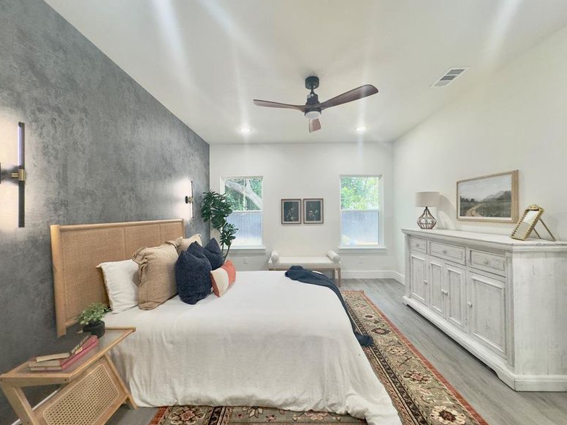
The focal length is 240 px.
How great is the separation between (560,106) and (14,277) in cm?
404

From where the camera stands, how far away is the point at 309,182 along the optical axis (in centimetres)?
500

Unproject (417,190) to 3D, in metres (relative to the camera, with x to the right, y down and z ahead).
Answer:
(2.28, -0.38, 4.08)

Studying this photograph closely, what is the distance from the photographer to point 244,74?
2.41 m

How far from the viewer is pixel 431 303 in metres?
2.92

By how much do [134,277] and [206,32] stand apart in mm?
2059

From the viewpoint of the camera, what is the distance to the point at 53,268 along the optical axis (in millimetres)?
1602

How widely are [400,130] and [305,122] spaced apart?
178 cm

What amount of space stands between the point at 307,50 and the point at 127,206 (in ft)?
7.41

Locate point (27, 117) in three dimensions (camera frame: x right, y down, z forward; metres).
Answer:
(-1.59, -0.59, 1.47)

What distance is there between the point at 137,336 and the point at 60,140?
1.51m

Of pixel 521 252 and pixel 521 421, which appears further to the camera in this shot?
pixel 521 252

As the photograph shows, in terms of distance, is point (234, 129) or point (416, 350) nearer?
point (416, 350)

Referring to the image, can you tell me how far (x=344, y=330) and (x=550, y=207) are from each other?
2038 mm

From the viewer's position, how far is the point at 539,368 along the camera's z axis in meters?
1.85

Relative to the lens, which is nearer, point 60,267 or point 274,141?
point 60,267

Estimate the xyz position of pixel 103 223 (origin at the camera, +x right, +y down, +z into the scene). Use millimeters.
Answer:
(-1573, 95, 2065)

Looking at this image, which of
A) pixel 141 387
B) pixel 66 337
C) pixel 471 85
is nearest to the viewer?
pixel 66 337

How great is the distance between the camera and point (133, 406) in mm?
1670

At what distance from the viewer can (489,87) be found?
2.58 metres

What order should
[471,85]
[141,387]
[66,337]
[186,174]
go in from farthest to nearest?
1. [186,174]
2. [471,85]
3. [141,387]
4. [66,337]

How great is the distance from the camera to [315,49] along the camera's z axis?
2053 mm

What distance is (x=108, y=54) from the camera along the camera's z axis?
211cm
